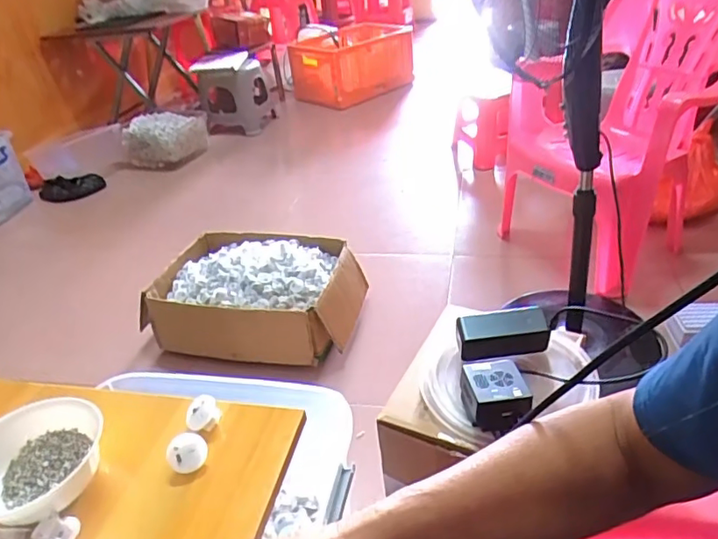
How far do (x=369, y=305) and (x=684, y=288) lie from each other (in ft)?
2.848

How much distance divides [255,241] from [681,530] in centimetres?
109.0

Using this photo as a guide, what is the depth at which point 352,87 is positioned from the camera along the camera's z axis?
2.098 m

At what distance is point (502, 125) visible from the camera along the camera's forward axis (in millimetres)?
1804

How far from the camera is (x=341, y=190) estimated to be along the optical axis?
2049 millimetres

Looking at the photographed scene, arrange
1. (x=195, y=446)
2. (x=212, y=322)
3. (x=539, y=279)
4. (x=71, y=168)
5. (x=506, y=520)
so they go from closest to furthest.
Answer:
(x=506, y=520)
(x=195, y=446)
(x=212, y=322)
(x=539, y=279)
(x=71, y=168)

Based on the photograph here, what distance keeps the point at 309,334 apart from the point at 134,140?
111.8 centimetres

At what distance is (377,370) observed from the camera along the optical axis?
4.248 feet

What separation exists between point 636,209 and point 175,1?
153.8cm

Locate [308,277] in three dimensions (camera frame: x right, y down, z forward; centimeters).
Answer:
(-11.2, 1.9, 123.9)

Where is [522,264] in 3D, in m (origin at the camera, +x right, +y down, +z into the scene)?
(0.409, -0.012, 1.361)

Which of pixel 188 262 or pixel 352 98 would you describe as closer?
pixel 188 262

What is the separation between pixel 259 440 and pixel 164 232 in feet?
4.357

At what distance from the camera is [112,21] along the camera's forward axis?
2057mm

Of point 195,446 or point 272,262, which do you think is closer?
point 195,446

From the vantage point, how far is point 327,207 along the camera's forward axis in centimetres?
189.7

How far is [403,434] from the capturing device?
2.402 feet

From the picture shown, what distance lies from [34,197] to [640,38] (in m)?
1.916

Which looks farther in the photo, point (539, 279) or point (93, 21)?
point (93, 21)

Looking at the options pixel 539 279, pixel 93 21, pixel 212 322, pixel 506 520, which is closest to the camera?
pixel 506 520

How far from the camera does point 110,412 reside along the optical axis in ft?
1.838

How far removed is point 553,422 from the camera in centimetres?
39.8

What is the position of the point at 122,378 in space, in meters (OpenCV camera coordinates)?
(-0.379, 0.176, 0.909)
